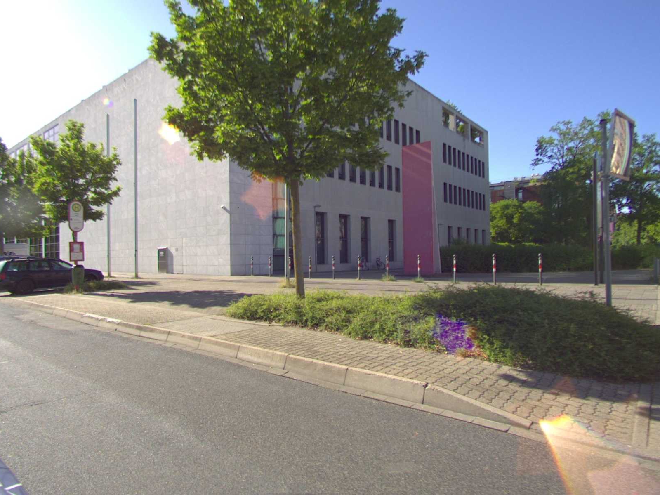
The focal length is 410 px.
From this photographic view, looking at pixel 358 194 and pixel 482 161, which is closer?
pixel 358 194

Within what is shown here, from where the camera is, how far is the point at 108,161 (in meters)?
17.3

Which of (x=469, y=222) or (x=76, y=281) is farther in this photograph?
(x=469, y=222)

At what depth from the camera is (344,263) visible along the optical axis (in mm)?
34780

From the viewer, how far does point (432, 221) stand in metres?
22.3

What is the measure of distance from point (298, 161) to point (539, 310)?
5.00 meters

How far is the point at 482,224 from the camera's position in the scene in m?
58.5

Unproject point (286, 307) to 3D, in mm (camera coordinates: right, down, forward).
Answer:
(-895, 1187, 8301)

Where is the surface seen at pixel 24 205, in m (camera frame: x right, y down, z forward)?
(-17.35, -2.32, 22.37)

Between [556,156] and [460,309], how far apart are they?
49.6m

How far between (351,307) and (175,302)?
6912mm

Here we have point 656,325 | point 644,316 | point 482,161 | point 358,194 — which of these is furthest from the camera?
point 482,161

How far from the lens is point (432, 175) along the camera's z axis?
22.3m

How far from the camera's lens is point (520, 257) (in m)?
31.2

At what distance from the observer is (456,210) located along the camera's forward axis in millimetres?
51234

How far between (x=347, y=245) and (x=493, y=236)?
48278mm

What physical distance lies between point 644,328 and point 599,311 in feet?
1.98

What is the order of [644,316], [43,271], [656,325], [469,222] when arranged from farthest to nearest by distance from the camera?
1. [469,222]
2. [43,271]
3. [644,316]
4. [656,325]

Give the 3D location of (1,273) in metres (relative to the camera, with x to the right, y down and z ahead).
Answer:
(-13.36, 1.04, 15.99)

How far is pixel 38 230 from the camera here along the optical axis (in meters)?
24.4

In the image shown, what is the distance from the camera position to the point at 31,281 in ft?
55.2

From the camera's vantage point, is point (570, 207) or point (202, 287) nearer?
point (202, 287)

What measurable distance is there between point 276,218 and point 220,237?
163 inches
